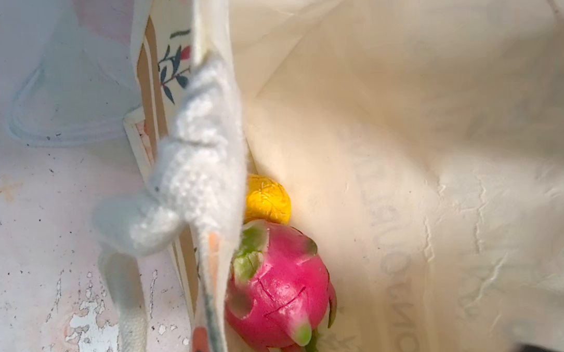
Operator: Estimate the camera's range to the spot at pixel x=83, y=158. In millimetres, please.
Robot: 313
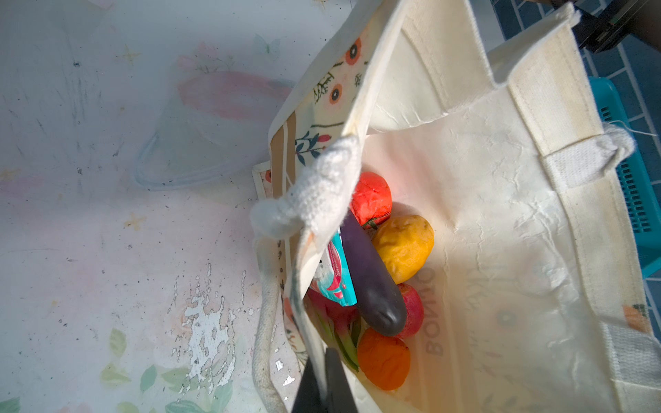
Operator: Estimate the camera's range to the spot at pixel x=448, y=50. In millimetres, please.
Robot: 114
